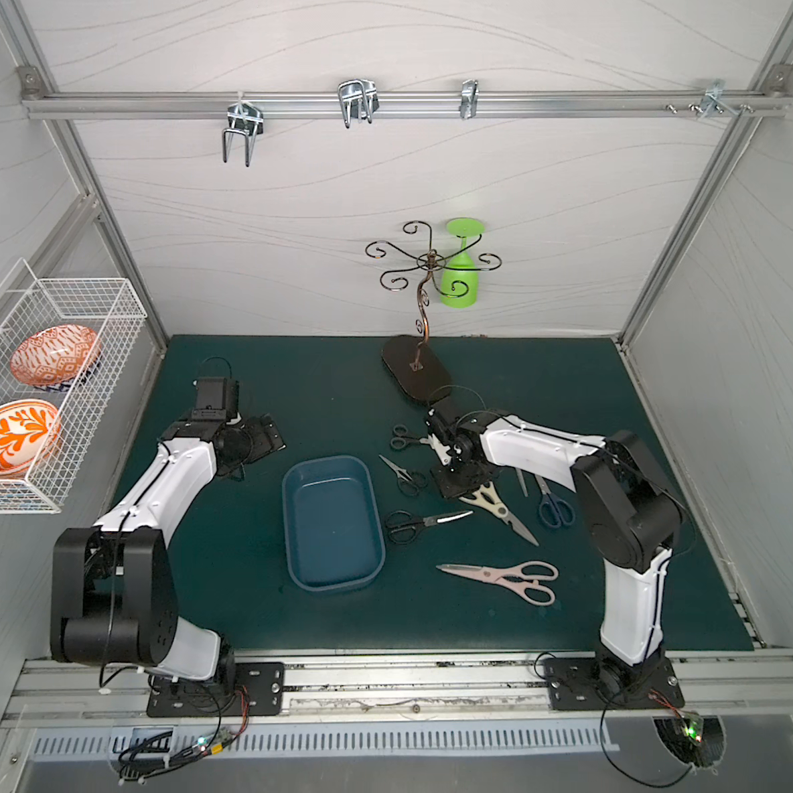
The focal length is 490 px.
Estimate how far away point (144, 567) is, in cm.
43.8
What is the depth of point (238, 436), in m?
0.760
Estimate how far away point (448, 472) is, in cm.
86.8
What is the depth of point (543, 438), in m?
0.628
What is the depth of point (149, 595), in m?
0.436
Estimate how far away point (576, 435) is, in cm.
60.6
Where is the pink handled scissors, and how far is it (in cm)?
(536, 589), 84.6 cm
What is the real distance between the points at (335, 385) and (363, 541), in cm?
38.9
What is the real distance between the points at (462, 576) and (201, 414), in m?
0.521
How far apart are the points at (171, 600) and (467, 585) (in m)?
0.544
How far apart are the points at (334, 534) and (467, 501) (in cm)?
26.2
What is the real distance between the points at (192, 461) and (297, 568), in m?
0.373
